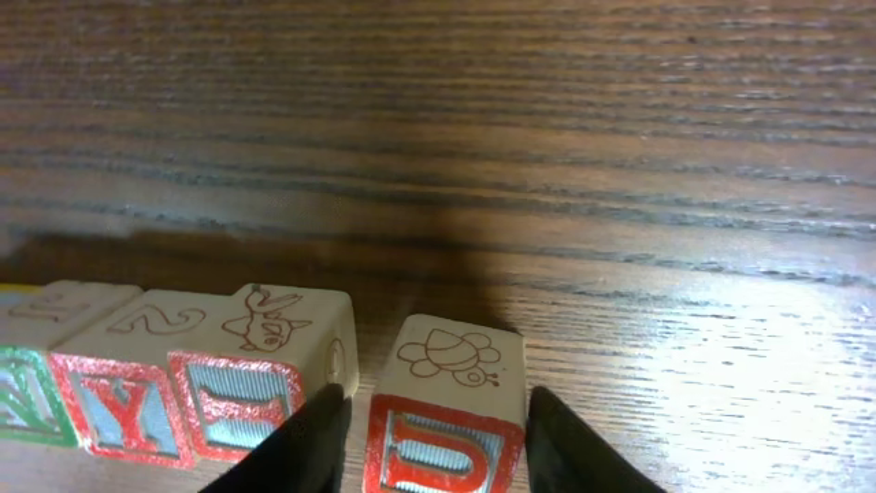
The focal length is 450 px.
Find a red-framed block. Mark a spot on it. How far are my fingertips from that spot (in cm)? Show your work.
Where the fingertips would meet: pixel (433, 408), depth ≈ 9.5 cm
Red-framed block: pixel (442, 449), depth ≈ 8.6 cm
Ahead = object depth − fingertip depth = 8.6 − 9.5 = -0.9 cm
Right of the fingertips ≈ 0.2 cm
Down from the fingertips ≈ 0.5 cm
Total distance = √(ahead² + right² + down²) = √((-0.9)² + 0.2² + 0.5²) = 1.0 cm
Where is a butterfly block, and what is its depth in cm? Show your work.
Location: (448, 403)
Edges: (373, 402), (525, 411)
Size in the image = √((525 − 373)² + (411 − 402)²) = 152 px
Physical size ≈ 2.9 cm
Depth = focal length × physical size / size in the image = 450 × 2.9 / 152 = 8.6 cm
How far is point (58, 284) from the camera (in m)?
0.124
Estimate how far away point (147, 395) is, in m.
0.096
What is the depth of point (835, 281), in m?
0.093
